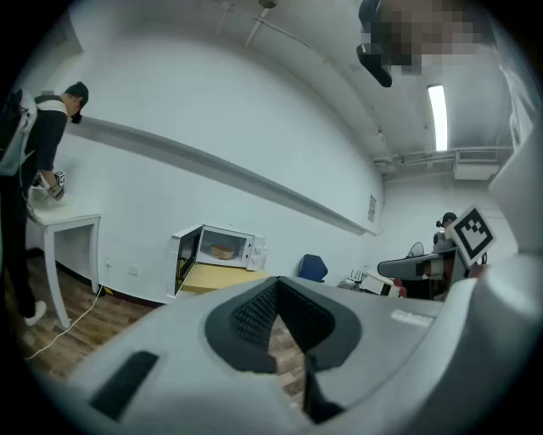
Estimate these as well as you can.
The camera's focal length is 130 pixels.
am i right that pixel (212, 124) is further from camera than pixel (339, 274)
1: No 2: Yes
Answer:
1
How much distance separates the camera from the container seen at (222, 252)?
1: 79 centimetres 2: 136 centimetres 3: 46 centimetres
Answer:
1
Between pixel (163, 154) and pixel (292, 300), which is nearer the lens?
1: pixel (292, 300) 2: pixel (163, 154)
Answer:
1
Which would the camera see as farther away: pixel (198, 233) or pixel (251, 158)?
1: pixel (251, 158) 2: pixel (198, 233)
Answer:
1
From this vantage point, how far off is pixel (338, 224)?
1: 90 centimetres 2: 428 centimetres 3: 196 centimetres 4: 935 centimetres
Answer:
3
